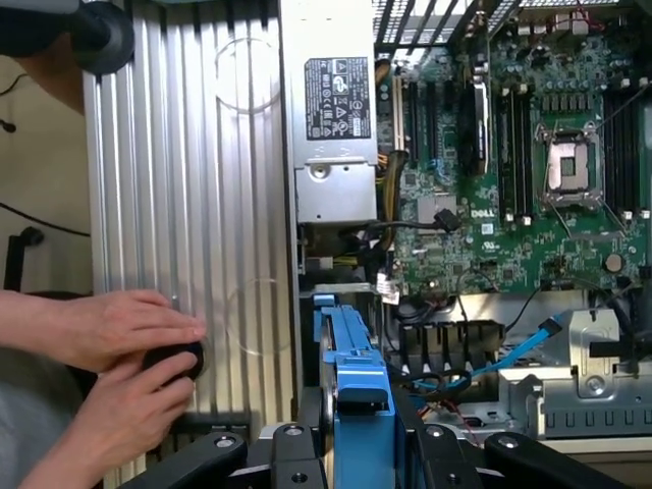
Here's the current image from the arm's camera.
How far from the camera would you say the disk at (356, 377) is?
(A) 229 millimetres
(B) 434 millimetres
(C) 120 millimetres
C
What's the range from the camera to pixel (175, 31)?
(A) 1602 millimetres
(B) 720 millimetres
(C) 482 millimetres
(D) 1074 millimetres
C
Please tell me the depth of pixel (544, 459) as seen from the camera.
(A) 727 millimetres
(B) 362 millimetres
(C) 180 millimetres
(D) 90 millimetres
D
